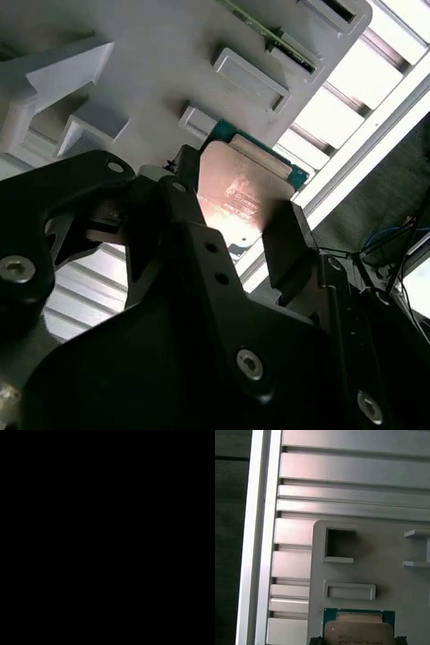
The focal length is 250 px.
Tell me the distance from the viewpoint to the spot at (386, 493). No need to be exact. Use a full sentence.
In this image, the depth of the spot at (386, 493) is roughly 30 centimeters.

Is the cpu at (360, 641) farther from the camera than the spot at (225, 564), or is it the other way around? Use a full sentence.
Comparing how far the cpu at (360, 641) and the spot at (225, 564) are from the camera, the farther is the spot at (225, 564).

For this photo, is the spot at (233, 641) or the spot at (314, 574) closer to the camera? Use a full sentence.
Of the spot at (314, 574) and the spot at (233, 641), the one nearer the lens is the spot at (314, 574).

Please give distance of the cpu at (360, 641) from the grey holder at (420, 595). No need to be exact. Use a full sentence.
The actual distance between the cpu at (360, 641) and the grey holder at (420, 595) is close to 16 centimeters.

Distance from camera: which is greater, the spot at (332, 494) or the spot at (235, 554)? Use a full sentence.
Given the spot at (332, 494) and the spot at (235, 554), the farther one from the lens is the spot at (235, 554).

